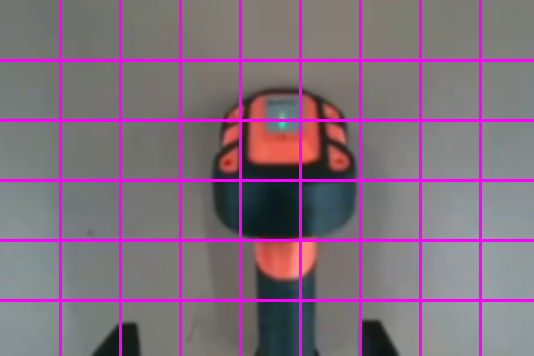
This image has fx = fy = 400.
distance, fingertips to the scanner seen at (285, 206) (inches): 2.0
